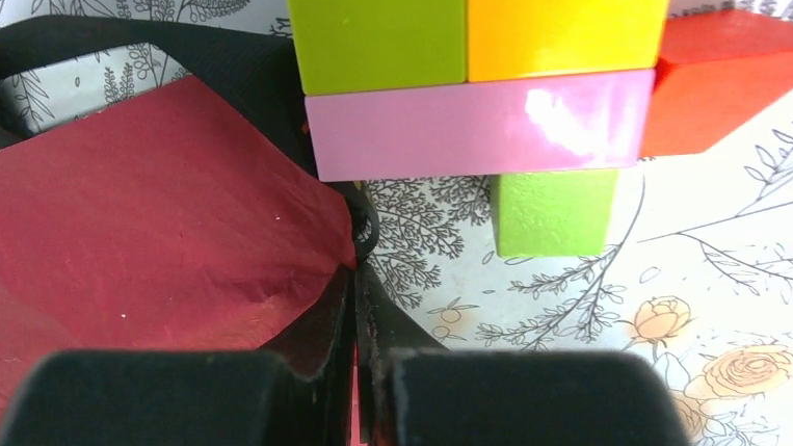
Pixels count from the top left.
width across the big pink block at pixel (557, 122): 2 centimetres
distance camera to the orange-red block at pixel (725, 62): 8 centimetres
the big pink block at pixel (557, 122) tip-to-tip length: 6 centimetres
